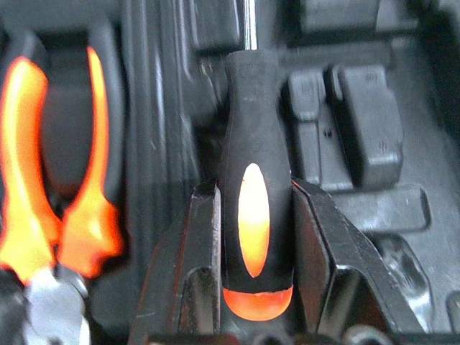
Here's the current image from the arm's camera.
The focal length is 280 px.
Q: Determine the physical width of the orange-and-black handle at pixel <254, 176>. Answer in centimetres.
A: 2.0
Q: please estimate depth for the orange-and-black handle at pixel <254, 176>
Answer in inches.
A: 3.1
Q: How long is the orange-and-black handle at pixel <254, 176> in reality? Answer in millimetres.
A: 80
